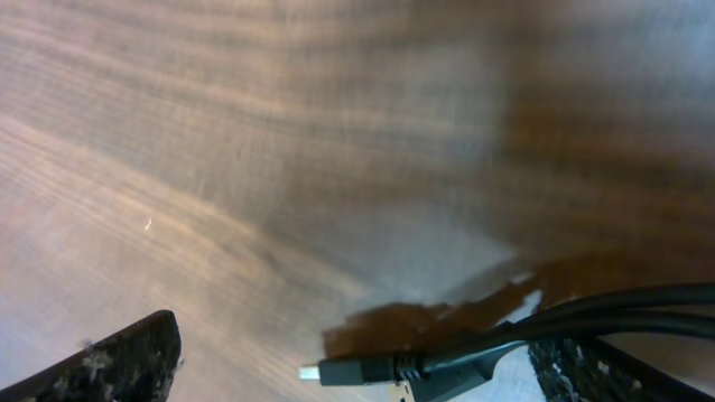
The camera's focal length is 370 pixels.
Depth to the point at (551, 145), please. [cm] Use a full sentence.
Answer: The point at (551, 145) sits 8.2 centimetres from the camera.
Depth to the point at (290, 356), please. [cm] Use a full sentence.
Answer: The point at (290, 356) sits 14.3 centimetres from the camera.
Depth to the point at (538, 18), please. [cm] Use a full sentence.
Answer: The point at (538, 18) sits 7.6 centimetres from the camera.
